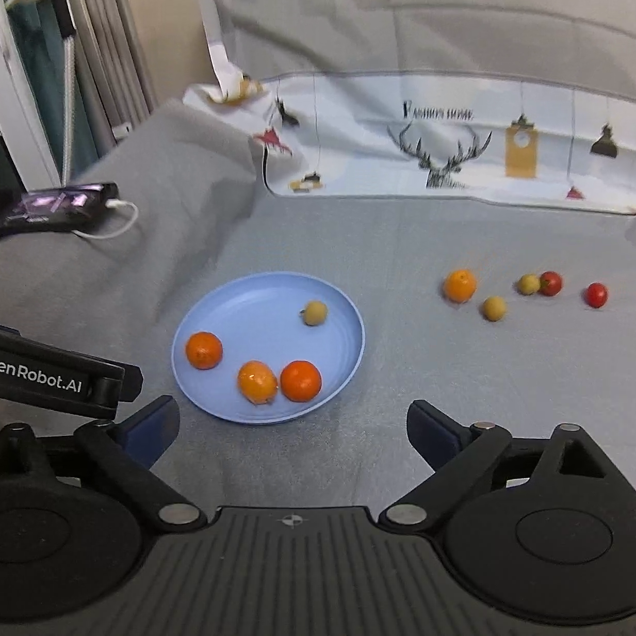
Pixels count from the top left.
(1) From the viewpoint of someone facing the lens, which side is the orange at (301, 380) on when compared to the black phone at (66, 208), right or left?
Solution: Left
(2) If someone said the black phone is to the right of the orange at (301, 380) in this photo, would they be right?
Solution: No
